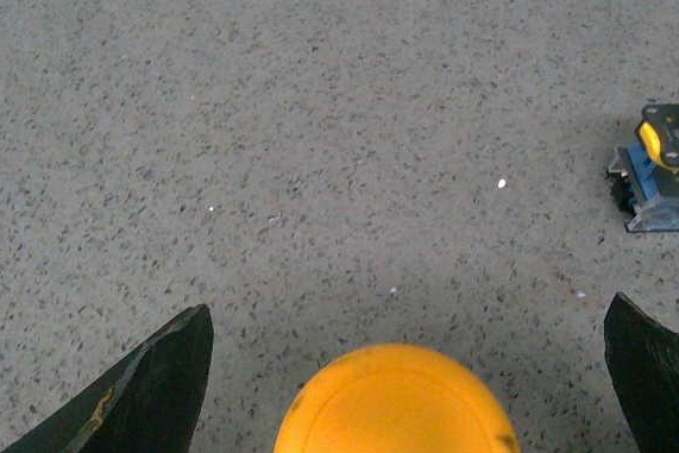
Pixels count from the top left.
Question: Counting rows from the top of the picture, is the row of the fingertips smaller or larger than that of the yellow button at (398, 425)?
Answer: smaller

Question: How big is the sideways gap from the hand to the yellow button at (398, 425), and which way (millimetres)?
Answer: left: 4 mm

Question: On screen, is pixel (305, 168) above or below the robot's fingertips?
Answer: above

